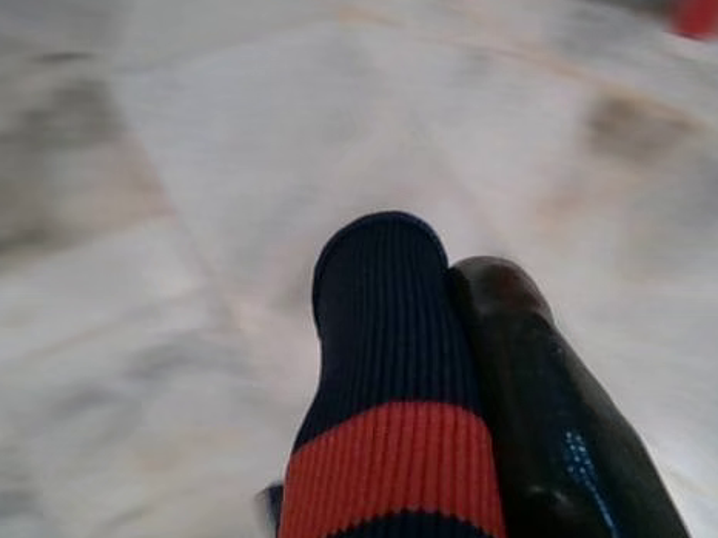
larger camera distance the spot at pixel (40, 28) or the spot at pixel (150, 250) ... the spot at pixel (40, 28)
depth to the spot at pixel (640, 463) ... 6 centimetres
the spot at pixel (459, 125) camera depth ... 82 centimetres
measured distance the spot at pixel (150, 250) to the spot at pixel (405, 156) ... 35 centimetres
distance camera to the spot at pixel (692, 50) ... 84 centimetres
